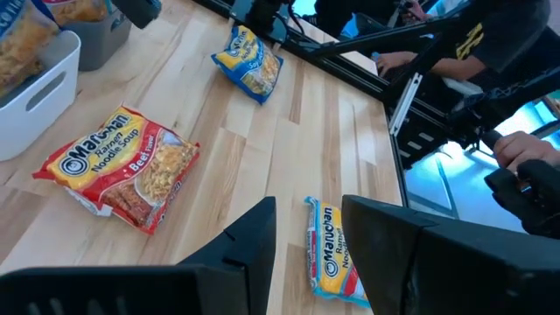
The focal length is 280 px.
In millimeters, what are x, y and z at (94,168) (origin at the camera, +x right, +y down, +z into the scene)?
(-187, 8, 279)

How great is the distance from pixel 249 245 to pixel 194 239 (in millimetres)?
278

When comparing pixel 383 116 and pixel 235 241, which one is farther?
pixel 383 116

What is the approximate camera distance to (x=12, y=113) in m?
0.238

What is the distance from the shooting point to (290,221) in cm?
39.5

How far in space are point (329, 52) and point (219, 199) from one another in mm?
462

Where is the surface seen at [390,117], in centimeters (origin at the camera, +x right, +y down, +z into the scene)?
(26.7, -10.6, 70.0)

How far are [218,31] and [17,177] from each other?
0.420 m

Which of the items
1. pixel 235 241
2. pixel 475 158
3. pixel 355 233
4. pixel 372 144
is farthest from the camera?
pixel 475 158

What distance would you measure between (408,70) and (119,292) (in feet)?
2.426

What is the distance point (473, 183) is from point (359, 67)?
262.6 centimetres

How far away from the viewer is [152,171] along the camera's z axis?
0.308 meters

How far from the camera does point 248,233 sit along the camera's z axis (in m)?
0.073

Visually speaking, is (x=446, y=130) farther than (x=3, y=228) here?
Yes

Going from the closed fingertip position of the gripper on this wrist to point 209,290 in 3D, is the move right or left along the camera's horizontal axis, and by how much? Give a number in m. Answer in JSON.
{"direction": "left", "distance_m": 0.020}

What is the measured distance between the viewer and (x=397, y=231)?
0.069m

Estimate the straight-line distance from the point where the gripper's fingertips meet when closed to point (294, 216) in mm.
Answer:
300

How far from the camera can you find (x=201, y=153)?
1.271 ft

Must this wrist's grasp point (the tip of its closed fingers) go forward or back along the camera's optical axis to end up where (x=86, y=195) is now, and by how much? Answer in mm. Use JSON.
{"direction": "forward", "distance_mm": 153}

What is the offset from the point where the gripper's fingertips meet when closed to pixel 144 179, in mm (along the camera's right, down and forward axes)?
(-156, 2, 189)

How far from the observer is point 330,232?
37.7 centimetres

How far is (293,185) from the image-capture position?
0.434m

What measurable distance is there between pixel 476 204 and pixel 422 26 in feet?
8.171

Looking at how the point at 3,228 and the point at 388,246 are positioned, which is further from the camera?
the point at 3,228

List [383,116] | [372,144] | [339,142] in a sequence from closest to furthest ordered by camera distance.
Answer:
[339,142]
[372,144]
[383,116]

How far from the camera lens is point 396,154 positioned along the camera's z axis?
2.061 feet

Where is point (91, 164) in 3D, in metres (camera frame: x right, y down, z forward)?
(-0.191, 0.004, 0.280)
